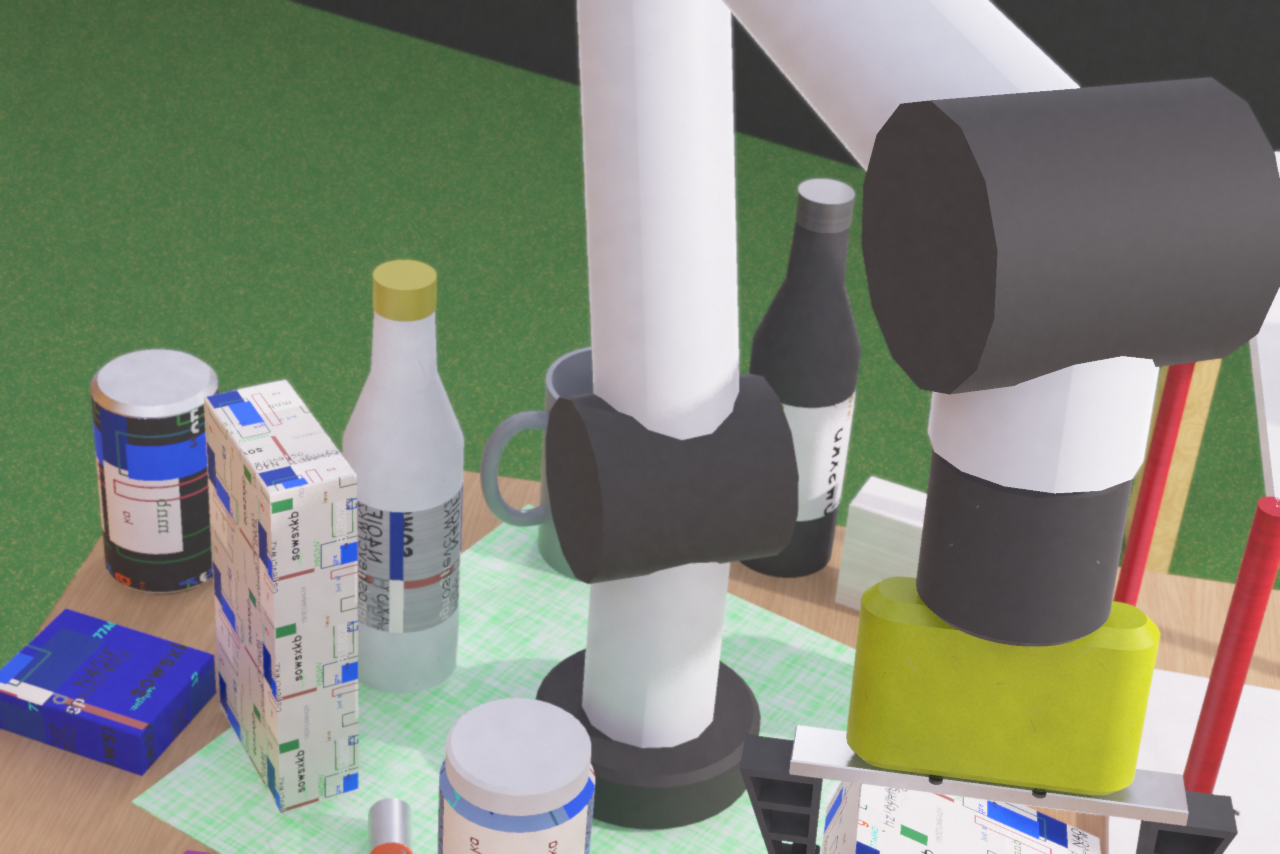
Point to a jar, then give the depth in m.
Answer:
(516,782), 0.847 m

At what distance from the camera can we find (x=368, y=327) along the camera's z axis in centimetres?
318.5

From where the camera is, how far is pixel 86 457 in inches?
111.65

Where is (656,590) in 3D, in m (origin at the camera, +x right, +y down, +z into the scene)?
(0.008, 0.075, 0.955)

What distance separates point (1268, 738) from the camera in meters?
1.085

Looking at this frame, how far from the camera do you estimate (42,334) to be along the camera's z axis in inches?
122.10

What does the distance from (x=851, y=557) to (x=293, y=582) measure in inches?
13.89

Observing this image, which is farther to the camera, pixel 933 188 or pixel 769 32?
pixel 769 32

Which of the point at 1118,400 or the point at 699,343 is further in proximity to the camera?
the point at 699,343

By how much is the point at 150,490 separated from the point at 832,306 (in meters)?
0.375

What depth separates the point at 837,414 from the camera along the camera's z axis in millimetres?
1140

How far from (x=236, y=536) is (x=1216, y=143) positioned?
0.528 meters

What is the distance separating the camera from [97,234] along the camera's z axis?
337.8 cm

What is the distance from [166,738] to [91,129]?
2.863 metres

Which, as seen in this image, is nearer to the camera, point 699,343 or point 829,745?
point 829,745

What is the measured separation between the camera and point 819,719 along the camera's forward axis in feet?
3.565

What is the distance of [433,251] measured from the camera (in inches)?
134.16

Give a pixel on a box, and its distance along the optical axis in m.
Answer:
(285,592), 0.931 m

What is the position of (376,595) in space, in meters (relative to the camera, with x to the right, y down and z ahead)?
(-0.133, 0.085, 1.049)
